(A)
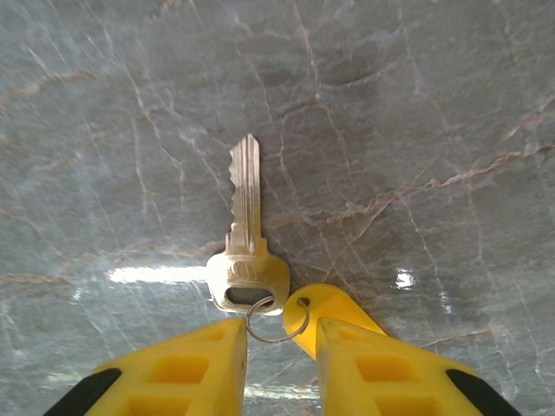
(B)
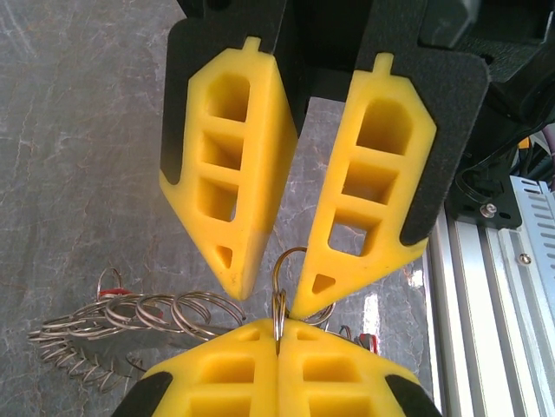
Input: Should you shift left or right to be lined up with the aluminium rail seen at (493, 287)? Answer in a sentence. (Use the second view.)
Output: Relative to my fingers, the aluminium rail seen at (493, 287) is on my right.
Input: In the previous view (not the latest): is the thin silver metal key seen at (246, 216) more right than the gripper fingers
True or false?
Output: false
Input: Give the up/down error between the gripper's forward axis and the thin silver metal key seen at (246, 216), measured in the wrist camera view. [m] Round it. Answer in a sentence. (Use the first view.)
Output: Aligning the fingers with the thin silver metal key seen at (246, 216), as seen in the wrist camera, takes a vertical move of 0.03 meters up.
